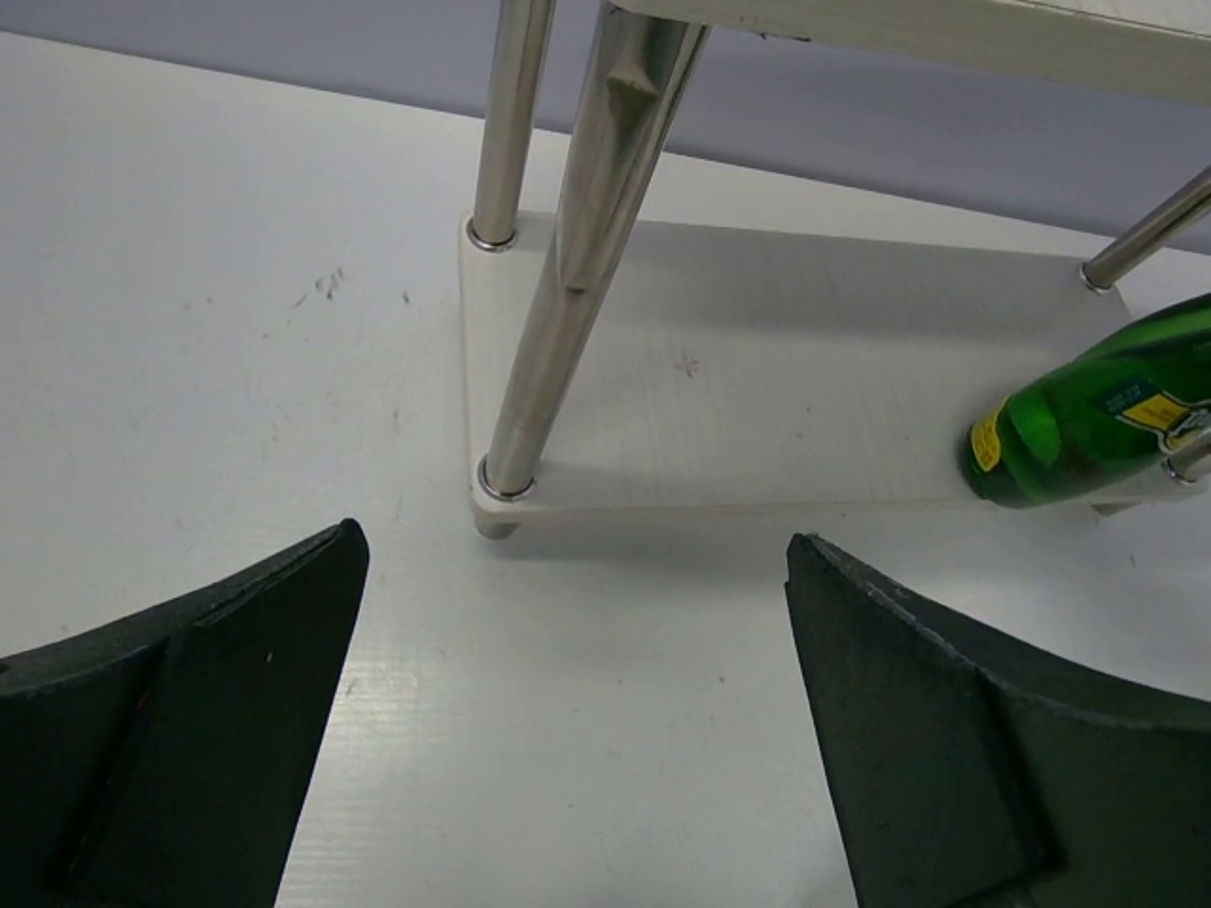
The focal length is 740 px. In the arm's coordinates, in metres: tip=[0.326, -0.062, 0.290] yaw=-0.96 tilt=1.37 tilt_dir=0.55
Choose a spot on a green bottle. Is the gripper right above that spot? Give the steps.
Green bottle: pixel (1104, 417)
Going straight down, the gripper lands at: (463, 724)
Offset right in the picture ≈ 0.324 m
Offset up in the picture ≈ 0.156 m
Picture right, in the arm's axes = (cos(yaw), sin(yaw)) = (cos(-0.96), sin(-0.96)) = (0.574, -0.819)
Picture up, in the arm's axes = (-sin(yaw), cos(yaw)) = (0.819, 0.574)
Move = offset right × picture right + offset up × picture up = 0.324 × (0.574, -0.819) + 0.156 × (0.819, 0.574) = (0.314, -0.176) m
Target = tip + move = (0.326, -0.062) + (0.314, -0.176) = (0.640, -0.238) m
Distance to move = √(0.314² + (-0.176)²) = 0.360 m
Lined up (within 0.02 m)? 0.360 ≥ 0.02, so no
